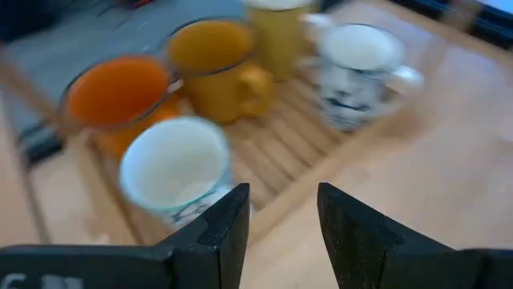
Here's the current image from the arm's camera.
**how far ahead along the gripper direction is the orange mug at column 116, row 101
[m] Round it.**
0.20 m

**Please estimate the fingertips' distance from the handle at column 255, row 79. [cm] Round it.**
20 cm

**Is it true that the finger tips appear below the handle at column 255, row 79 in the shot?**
yes

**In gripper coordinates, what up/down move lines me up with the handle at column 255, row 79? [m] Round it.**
up 0.03 m

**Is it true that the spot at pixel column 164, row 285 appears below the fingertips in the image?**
yes

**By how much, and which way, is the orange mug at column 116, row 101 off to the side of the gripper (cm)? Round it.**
left 18 cm

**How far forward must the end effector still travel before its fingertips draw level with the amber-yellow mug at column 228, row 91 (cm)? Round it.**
21 cm

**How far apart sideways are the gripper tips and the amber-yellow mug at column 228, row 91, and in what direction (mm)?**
left 45 mm

